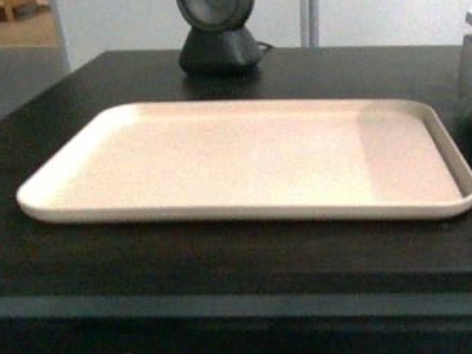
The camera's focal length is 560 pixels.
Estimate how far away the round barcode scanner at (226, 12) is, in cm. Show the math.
Real size ≈ 8.1 cm
Opposite edges: (183, 14), (251, 11)
Apparent size = √((251 - 183)² + (14 - 11)²) = 68 px
Depth = focal length · real size / apparent size = 560 · 8.1 / 68 = 66.7 cm
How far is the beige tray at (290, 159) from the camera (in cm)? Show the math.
Real size ≈ 30.8 cm
Opposite edges: (47, 162), (462, 158)
Apparent size = √((462 - 47)² + (162 - 158)²) = 415 px
Depth = focal length · real size / apparent size = 560 · 30.8 / 415 = 41.6 cm
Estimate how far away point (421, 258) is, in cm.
31.8
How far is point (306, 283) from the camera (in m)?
0.311
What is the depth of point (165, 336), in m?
0.328
